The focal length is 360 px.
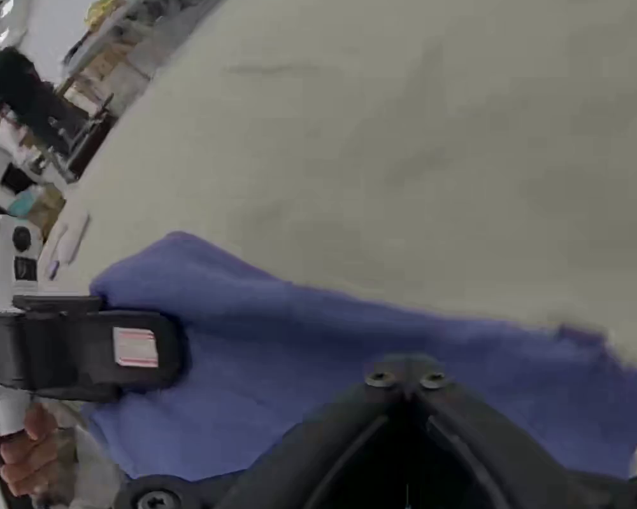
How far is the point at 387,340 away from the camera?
21.7 cm

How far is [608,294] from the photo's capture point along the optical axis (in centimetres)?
15.9

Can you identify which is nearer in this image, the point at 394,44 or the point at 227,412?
the point at 227,412

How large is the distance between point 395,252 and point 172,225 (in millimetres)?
321

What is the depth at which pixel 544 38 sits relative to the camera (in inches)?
10.10

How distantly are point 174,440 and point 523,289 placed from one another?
299 millimetres

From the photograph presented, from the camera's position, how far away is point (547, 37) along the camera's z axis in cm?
25.5

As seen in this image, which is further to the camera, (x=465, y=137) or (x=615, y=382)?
(x=465, y=137)

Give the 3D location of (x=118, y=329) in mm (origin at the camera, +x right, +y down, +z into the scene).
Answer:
(-187, 74, 308)

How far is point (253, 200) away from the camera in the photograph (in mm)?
379

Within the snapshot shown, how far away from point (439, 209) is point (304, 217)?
0.125 m

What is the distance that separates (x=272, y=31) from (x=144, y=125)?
1.258 feet

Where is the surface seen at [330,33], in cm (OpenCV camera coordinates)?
(0.5, -33.6, 48.7)

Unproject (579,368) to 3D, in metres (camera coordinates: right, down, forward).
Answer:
(0.130, 0.066, 0.149)

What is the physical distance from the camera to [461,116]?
275 mm

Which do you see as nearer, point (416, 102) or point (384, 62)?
point (416, 102)

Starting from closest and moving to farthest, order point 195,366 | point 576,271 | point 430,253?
point 576,271 < point 430,253 < point 195,366

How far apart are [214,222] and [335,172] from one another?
0.514 feet

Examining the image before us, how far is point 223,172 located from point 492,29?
0.360 meters

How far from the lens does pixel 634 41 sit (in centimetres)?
19.6

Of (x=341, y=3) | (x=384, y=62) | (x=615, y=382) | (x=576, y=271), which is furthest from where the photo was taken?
(x=341, y=3)

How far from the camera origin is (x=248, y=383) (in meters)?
0.269

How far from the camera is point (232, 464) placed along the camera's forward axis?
0.246 meters
